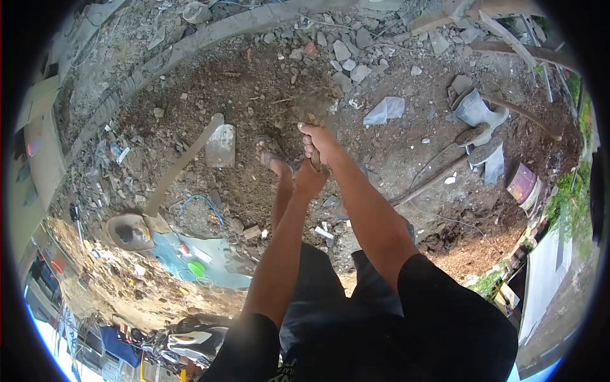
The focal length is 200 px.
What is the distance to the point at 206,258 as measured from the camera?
1259mm

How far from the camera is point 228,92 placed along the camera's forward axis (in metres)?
0.78

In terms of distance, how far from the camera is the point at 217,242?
1168 millimetres

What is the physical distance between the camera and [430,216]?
1.13 meters

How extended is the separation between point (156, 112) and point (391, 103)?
121.3 centimetres

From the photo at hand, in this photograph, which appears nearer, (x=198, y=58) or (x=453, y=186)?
(x=198, y=58)

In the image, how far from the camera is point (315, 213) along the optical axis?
1.09 m

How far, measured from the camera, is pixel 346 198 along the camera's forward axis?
418 mm

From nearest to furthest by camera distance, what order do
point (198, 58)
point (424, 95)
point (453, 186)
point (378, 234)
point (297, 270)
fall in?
point (378, 234) → point (297, 270) → point (198, 58) → point (424, 95) → point (453, 186)

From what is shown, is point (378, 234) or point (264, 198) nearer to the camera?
point (378, 234)

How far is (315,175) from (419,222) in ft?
3.49

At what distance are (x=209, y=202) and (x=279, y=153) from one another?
0.48 meters

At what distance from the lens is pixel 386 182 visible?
101.9 centimetres

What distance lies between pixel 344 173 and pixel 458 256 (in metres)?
1.73

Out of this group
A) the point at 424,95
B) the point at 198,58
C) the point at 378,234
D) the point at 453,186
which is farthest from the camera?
the point at 453,186

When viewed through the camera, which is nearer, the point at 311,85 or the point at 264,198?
the point at 311,85

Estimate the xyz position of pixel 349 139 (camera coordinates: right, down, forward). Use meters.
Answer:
(0.201, -0.273, 0.909)

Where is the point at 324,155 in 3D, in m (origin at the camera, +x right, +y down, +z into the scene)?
(0.040, -0.096, 0.451)

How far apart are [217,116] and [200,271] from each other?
1158 mm

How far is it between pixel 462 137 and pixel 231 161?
126.3 centimetres

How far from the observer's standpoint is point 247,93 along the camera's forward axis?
779mm

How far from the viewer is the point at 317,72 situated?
753 mm

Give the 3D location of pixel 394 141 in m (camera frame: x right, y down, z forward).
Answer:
(0.447, -0.278, 0.903)
